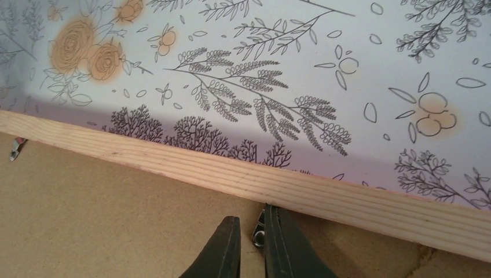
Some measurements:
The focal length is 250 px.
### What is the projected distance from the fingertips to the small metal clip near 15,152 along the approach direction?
Something like 8.5 centimetres.

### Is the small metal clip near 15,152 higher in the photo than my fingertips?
Yes.

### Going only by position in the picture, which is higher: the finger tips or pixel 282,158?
In the picture, pixel 282,158 appears higher than the finger tips.

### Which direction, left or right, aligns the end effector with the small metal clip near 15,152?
Left for the small metal clip near 15,152.

